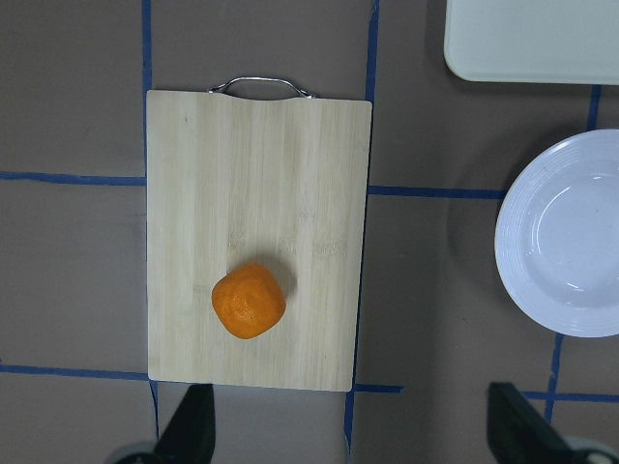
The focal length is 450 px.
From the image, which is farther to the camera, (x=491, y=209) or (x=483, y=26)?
(x=491, y=209)

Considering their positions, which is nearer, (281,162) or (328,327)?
(281,162)

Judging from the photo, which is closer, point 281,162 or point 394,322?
point 281,162

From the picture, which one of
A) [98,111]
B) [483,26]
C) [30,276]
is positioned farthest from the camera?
[30,276]

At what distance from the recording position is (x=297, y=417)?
0.53 m

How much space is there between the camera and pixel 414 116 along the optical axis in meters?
0.47

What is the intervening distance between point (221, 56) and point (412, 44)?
0.20 meters

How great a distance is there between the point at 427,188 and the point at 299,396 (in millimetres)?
281

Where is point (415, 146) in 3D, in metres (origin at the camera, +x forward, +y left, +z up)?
(0.480, -0.104, 0.089)

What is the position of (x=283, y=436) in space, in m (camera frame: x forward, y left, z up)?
(0.540, 0.040, -0.246)

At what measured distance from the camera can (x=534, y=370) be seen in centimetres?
52.4

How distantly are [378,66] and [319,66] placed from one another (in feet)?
0.20

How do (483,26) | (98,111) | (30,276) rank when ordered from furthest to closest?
1. (30,276)
2. (98,111)
3. (483,26)

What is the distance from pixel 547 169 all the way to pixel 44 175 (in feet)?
1.76

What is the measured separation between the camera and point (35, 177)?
0.49 meters

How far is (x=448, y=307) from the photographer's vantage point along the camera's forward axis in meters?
0.51

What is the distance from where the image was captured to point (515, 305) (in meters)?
0.51

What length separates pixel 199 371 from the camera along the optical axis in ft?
1.71

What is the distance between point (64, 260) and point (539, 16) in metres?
0.57

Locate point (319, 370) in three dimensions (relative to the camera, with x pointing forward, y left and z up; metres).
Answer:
(0.519, -0.003, -0.161)

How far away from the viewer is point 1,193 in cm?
49.8

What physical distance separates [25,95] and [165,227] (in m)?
0.20

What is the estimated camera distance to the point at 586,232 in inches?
19.28
